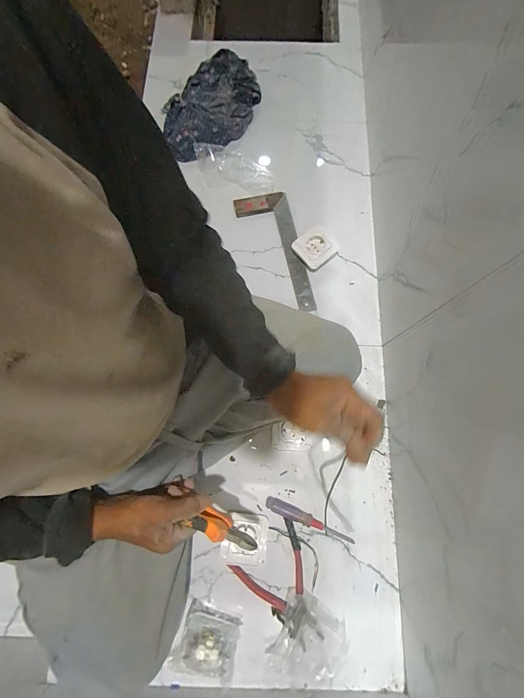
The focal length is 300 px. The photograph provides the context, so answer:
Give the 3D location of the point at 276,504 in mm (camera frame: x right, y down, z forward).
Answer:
(27, 287, 553)

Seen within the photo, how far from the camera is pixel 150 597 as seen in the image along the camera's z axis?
0.398 metres

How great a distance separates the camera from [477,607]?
0.343 m

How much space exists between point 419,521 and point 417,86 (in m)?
1.031

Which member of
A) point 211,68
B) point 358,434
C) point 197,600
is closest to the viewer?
point 358,434

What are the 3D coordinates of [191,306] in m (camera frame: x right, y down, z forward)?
(-0.081, -0.048, 0.344)

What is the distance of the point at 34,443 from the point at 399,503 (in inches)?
22.38

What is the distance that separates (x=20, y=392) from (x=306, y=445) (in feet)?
1.565

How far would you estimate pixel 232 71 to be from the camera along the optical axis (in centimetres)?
73.7

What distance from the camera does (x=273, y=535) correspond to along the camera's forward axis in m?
0.543

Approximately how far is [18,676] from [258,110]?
1.299 meters

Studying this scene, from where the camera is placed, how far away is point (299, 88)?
84.2 cm

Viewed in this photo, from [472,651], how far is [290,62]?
1.260 meters

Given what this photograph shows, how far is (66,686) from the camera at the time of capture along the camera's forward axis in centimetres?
39.1

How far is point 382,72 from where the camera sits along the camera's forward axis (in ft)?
2.856

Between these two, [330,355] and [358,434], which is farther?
[330,355]

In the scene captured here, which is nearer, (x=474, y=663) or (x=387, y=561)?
(x=474, y=663)

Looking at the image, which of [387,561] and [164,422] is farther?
[387,561]

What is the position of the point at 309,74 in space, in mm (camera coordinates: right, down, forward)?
(133, -768, 841)

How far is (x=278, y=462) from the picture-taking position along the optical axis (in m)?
0.576

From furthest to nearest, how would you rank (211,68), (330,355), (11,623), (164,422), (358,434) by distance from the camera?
(211,68) → (11,623) → (330,355) → (164,422) → (358,434)

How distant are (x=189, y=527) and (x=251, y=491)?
18.2 centimetres

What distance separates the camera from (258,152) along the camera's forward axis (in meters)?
0.839
